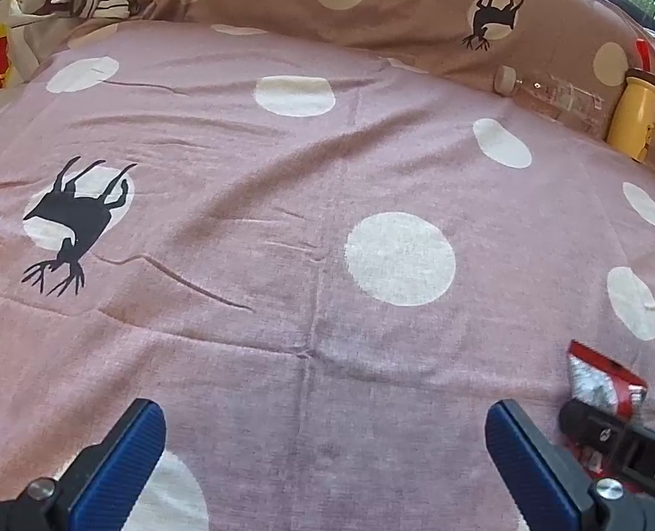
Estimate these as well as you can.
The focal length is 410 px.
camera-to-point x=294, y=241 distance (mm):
220
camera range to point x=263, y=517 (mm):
131
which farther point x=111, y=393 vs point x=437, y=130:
point x=437, y=130
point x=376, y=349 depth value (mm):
189
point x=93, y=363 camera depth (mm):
151
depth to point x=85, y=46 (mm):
335
